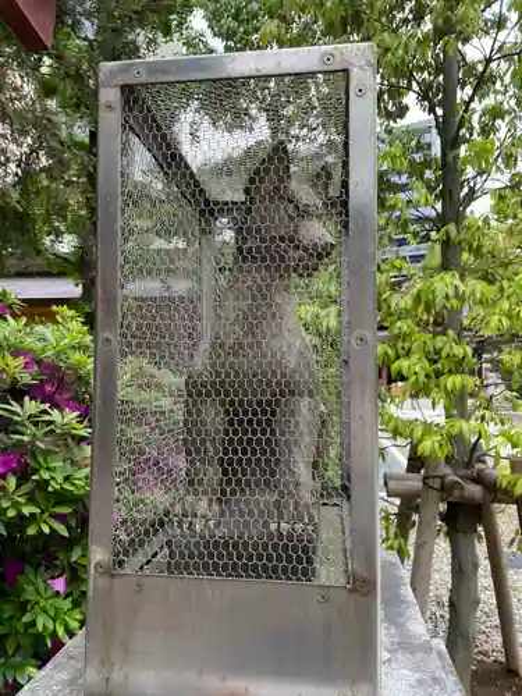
<question>How long is the stone fox statue please, in centimetres?</question>
<answer>Approximately 54 cm.</answer>
<question>Width across the stone fox statue, please. I need it in centimetres.</question>
<answer>Approximately 18 cm.</answer>
<question>Measure longest side of the wire mesh screen at x=231, y=329. I need it in centimetres.</question>
<answer>Approximately 75 cm.</answer>
<question>Any idea how wide the wooden post at x=426, y=533 is, in centimetres?</question>
<answer>Approximately 6 cm.</answer>
<question>As seen in the photo, which lies farther from the camera: the wooden post at x=426, y=533 or the wire mesh screen at x=231, y=329?</question>
<answer>The wooden post.</answer>
<question>Tell me the distance from the camera to the stone fox statue. I need it in centimetres.</question>
<answer>Approximately 130 cm.</answer>
<question>teleop here, will the wire mesh screen at x=231, y=329 fit between the pads at 10 cm open?</question>
<answer>No.</answer>
